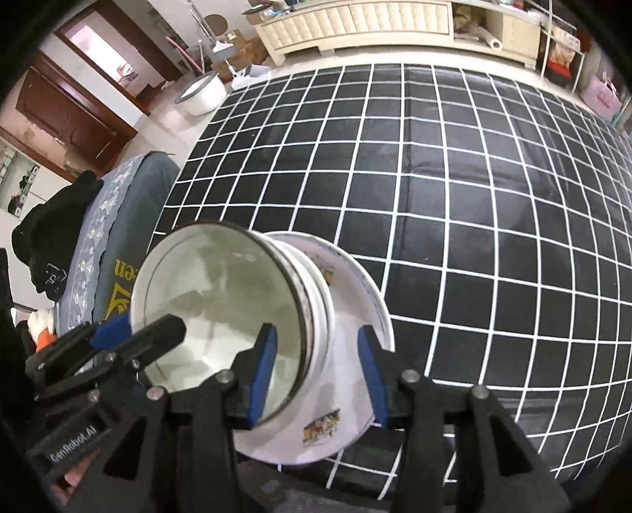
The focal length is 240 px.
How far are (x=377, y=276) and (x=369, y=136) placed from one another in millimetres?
168

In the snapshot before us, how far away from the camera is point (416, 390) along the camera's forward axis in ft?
0.22

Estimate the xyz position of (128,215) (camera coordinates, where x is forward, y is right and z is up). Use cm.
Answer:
(45.4, -46.8, 12.9)

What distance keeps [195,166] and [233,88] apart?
128.5 cm

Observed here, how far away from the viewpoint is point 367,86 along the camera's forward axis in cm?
27.9

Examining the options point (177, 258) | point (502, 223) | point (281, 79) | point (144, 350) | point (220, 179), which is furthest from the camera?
point (281, 79)

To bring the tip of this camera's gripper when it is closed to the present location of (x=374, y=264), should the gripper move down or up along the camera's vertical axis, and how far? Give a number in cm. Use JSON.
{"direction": "up", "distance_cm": 3.9}

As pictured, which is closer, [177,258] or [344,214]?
[177,258]

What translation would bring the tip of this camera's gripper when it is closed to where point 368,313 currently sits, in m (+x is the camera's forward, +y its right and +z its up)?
(0.025, 0.032, 0.006)

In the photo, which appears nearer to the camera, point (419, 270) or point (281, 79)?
point (419, 270)

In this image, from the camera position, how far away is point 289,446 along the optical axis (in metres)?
0.14

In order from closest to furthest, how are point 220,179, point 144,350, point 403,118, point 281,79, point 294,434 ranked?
point 144,350 < point 294,434 < point 403,118 < point 220,179 < point 281,79

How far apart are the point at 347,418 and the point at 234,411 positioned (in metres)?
0.11

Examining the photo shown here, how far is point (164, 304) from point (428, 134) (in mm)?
301

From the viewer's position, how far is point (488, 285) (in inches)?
6.66

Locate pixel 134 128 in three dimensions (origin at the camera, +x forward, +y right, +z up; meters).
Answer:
(1.756, -2.028, 1.551)

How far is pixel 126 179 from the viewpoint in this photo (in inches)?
18.68

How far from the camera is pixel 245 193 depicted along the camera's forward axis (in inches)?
11.04

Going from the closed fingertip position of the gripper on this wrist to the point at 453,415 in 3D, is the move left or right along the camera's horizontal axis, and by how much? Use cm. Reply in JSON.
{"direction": "right", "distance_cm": 4.4}

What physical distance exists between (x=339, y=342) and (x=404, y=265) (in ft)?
0.28

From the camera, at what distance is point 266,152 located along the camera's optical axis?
0.29m

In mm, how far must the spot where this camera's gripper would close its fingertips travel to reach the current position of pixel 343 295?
46

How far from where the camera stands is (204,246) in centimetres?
12.3

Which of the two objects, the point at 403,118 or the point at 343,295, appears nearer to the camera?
the point at 343,295

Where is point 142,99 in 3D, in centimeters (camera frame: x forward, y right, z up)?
(243.0, -286.6, 276.3)

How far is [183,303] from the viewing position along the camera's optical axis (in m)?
0.13

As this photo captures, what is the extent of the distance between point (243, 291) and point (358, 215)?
0.14 meters
